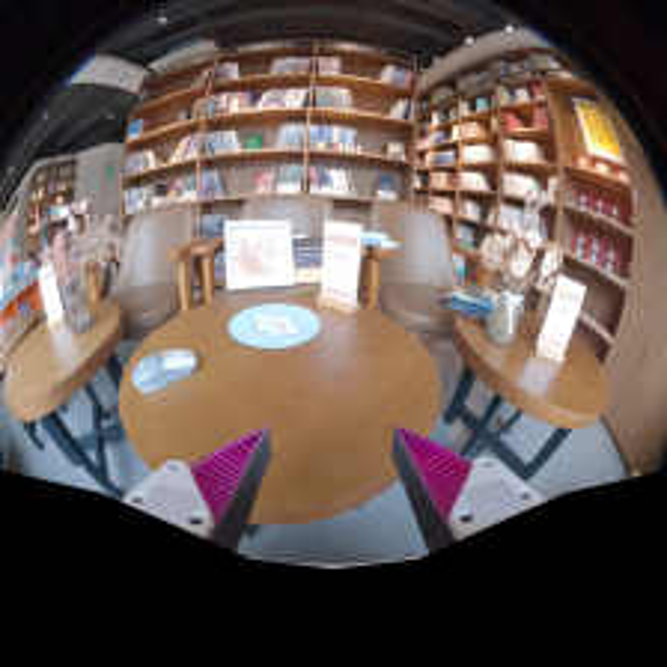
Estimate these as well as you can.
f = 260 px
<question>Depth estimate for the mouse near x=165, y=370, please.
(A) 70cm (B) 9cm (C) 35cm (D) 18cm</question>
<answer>C</answer>
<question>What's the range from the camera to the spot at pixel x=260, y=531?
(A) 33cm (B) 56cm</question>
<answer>B</answer>
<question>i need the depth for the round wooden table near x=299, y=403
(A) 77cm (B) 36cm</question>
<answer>B</answer>
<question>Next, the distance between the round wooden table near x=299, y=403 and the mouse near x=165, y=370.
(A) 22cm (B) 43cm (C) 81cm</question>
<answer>A</answer>
